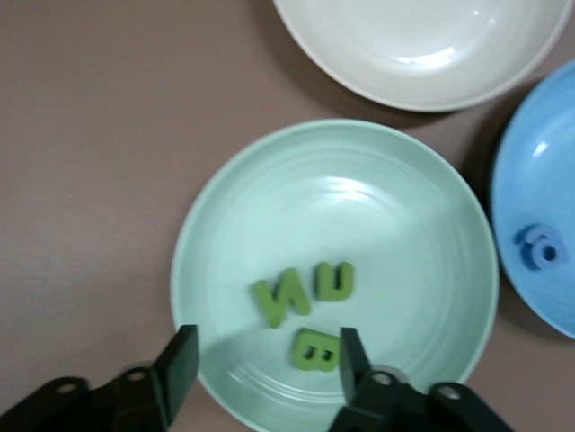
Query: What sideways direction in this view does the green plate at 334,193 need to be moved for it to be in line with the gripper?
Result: left
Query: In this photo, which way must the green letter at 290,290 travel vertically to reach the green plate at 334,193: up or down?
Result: up
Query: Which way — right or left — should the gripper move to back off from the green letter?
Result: left
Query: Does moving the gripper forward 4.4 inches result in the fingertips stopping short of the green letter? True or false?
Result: false
